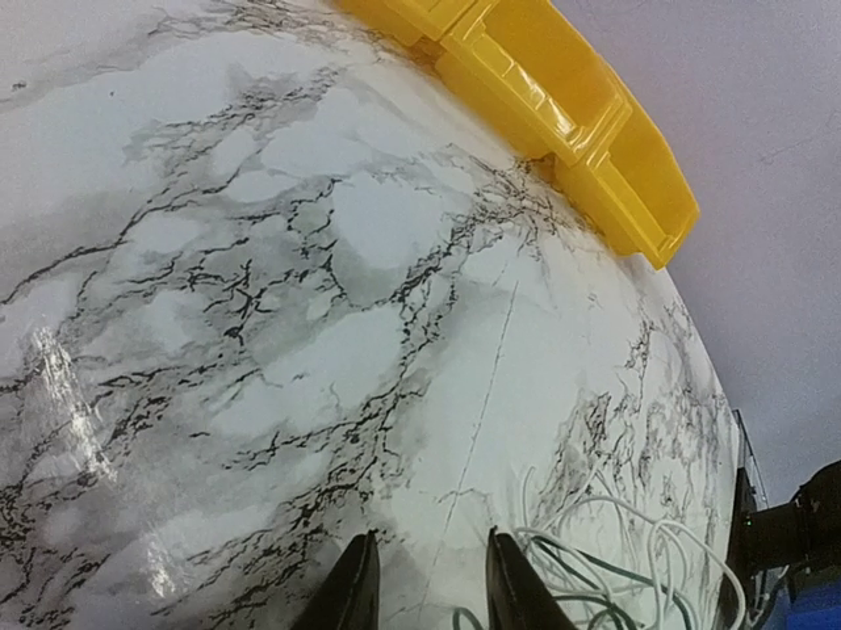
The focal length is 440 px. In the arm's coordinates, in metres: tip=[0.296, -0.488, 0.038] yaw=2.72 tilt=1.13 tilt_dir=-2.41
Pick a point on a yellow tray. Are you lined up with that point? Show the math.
Yellow tray: at (539, 53)
Going straight down, the gripper lands at: (372, 555)
Gap right in the picture: about 0.126 m
Gap up in the picture: about 0.399 m
Picture right, in the arm's axes = (cos(yaw), sin(yaw)) = (cos(2.72), sin(2.72)) = (-0.912, 0.409)
Picture up, in the arm's axes = (-sin(yaw), cos(yaw)) = (-0.409, -0.912)
Move = gap right * picture right + gap up * picture up = 0.126 * (-0.912, 0.409) + 0.399 * (-0.409, -0.912) = (-0.278, -0.312) m
New position = tip + move = (0.296, -0.488) + (-0.278, -0.312) = (0.018, -0.800) m
Distance to move = sqrt((-0.278)^2 + (-0.312)^2) = 0.418 m
Lined up (within 0.02 m)? 0.418 >= 0.02, so no
